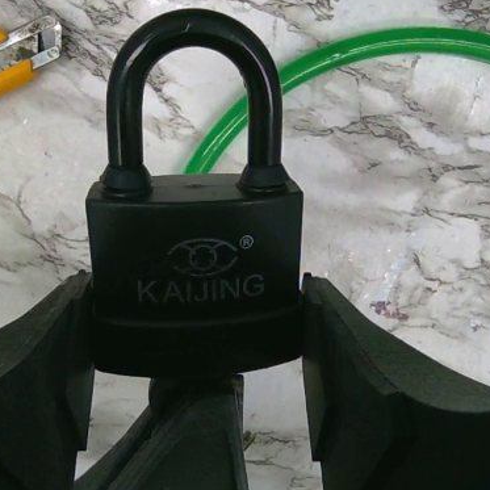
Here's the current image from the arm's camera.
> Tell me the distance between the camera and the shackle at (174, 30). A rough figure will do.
About 12 centimetres
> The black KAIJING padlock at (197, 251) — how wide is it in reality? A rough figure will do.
About 5 centimetres
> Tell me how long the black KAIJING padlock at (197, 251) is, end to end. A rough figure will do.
About 9 centimetres
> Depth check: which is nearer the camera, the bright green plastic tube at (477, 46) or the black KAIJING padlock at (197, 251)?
The black KAIJING padlock
